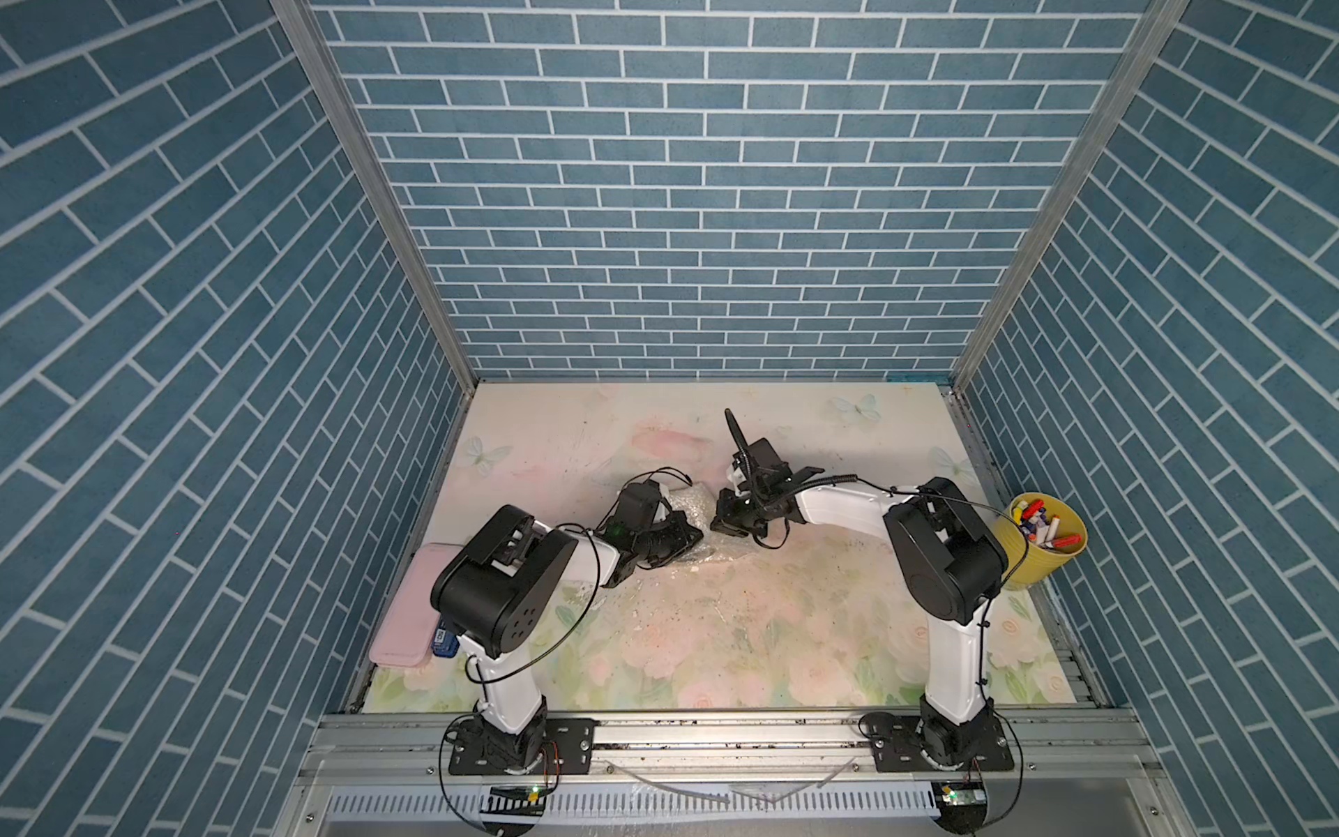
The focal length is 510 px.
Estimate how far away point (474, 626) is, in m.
0.488
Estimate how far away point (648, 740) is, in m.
0.769
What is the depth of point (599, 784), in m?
0.725
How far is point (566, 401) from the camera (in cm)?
121.5
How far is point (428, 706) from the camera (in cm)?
79.1
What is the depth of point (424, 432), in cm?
107.5
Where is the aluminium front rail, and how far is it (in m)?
(343, 745), 0.761 m
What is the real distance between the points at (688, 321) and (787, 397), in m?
0.296
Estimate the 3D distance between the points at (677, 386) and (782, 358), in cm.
26.1
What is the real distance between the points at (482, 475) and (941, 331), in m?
1.057
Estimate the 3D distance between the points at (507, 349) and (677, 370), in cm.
40.4
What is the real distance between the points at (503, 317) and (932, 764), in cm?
112.1
